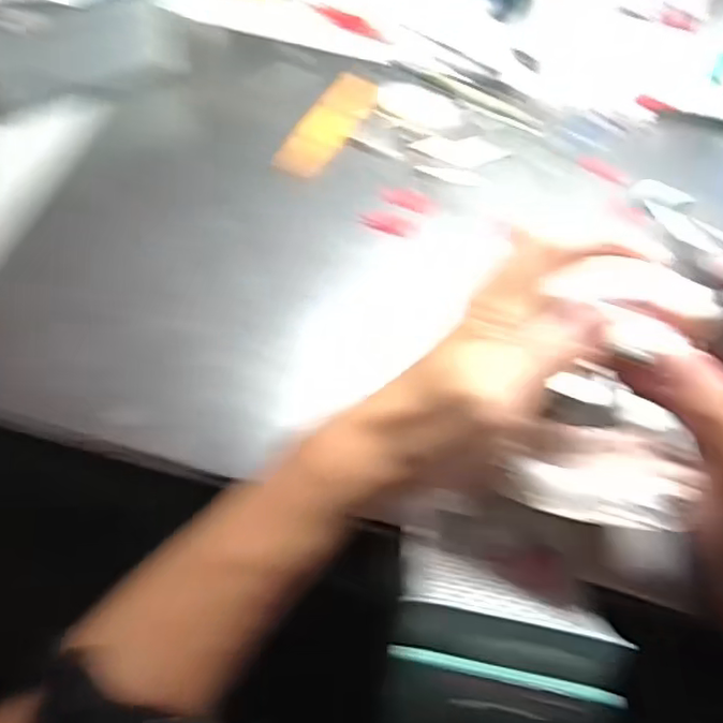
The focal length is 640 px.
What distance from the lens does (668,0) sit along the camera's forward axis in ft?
1.704

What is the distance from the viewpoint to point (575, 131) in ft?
1.542

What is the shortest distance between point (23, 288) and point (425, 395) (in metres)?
0.284

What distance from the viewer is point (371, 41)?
0.521m

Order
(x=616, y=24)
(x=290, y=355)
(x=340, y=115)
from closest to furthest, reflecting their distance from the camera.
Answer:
(x=290, y=355) → (x=340, y=115) → (x=616, y=24)

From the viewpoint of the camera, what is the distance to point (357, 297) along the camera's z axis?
39.7 cm

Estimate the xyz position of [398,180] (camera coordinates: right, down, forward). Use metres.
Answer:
(0.025, -0.121, 0.428)

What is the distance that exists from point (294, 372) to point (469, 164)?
0.633ft

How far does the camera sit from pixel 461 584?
0.882ft

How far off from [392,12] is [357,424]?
44.3 centimetres

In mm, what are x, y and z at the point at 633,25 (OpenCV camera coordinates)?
(222, -274, 521)

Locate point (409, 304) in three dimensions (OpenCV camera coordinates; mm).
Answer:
(29, -35, 389)

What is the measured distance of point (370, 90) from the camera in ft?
1.548

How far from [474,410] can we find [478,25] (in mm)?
428

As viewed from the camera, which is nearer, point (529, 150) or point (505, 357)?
point (505, 357)

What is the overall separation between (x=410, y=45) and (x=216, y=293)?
276 mm

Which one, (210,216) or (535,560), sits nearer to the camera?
(535,560)

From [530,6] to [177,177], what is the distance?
320 millimetres

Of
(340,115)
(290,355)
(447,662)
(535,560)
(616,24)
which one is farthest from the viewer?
(616,24)

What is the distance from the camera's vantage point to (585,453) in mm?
252

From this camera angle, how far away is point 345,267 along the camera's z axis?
0.406m

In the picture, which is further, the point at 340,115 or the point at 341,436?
the point at 340,115

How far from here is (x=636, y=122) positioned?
48.5 cm
